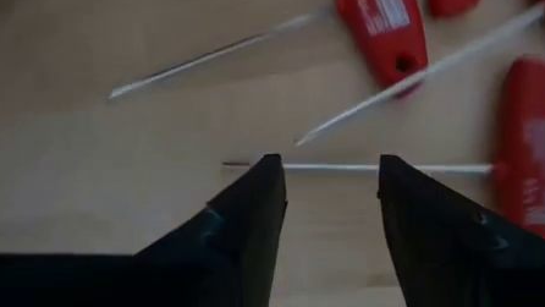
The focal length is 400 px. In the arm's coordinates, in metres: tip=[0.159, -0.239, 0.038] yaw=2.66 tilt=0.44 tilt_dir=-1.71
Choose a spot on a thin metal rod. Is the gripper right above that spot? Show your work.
Thin metal rod: pixel (528, 17)
Going straight down, the gripper lands at: (337, 153)
Error right in the image ≈ 0.070 m
Error up in the image ≈ 0.051 m
Image right, in the arm's axes = (cos(yaw), sin(yaw)) = (cos(2.66), sin(2.66)) = (-0.886, 0.463)
Image up, in the arm's axes = (-sin(yaw), cos(yaw)) = (-0.463, -0.886)
Move = error right · image right + error up · image up = 0.070 · (-0.886, 0.463) + 0.051 · (-0.463, -0.886) = (-0.086, -0.013) m
Goal = tip + move = (0.159, -0.239) + (-0.086, -0.013) = (0.073, -0.252) m
Distance to move = √((-0.086)² + (-0.013)²) = 0.087 m
Lined up (within 0.02 m)? 0.087 ≥ 0.02, so no
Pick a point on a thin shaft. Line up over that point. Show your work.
Thin shaft: pixel (314, 168)
Going straight down, the gripper lands at: (337, 153)
Error right in the image ≈ -0.009 m
Error up in the image ≈ -0.006 m
Image right, in the arm's axes = (cos(yaw), sin(yaw)) = (cos(2.66), sin(2.66)) = (-0.886, 0.463)
Image up, in the arm's axes = (-sin(yaw), cos(yaw)) = (-0.463, -0.886)
Move = error right · image right + error up · image up = -0.009 · (-0.886, 0.463) + (-0.006) · (-0.463, -0.886) = (0.011, 0.001) m
Goal = tip + move = (0.159, -0.239) + (0.011, 0.001) = (0.170, -0.238) m
Distance to move = √(0.011² + 0.001²) = 0.011 m
Lined up already (within 0.02 m)? 0.011 < 0.02, so yes
